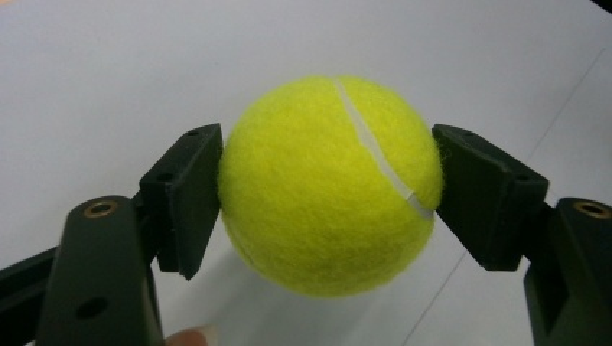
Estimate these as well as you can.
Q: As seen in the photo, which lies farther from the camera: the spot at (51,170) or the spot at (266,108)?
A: The spot at (51,170) is the more distant one.
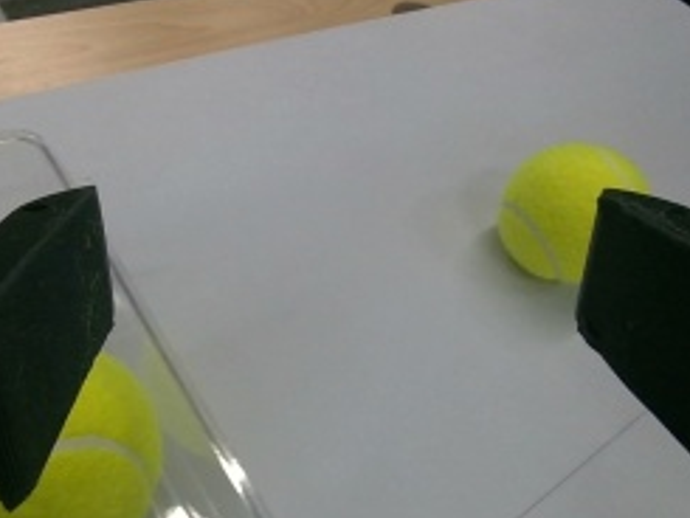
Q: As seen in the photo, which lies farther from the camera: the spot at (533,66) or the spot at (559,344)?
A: The spot at (533,66) is the more distant one.
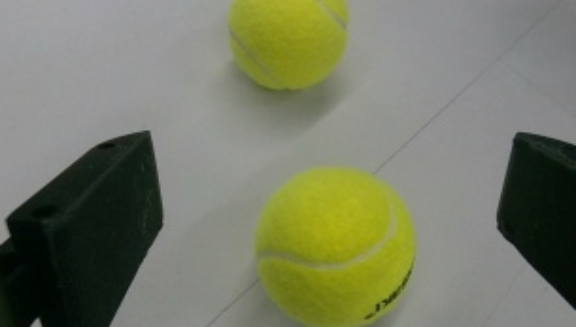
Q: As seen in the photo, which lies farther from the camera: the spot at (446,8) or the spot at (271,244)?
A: The spot at (446,8) is the more distant one.
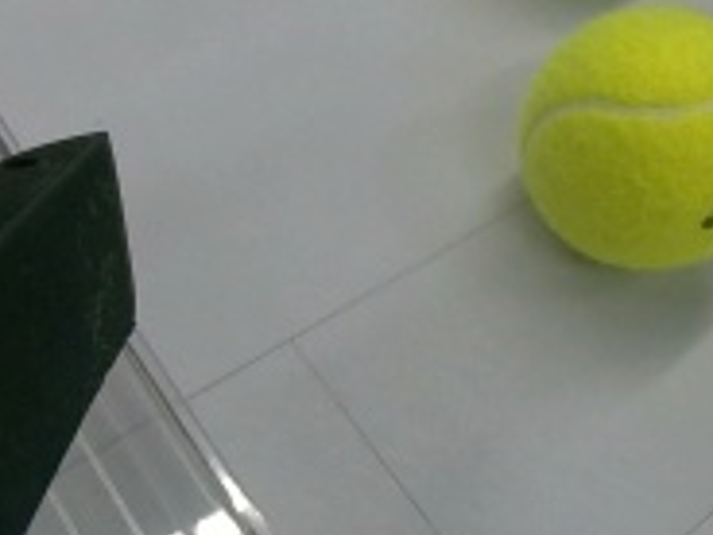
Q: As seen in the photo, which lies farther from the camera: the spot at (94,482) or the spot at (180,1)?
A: The spot at (180,1) is the more distant one.
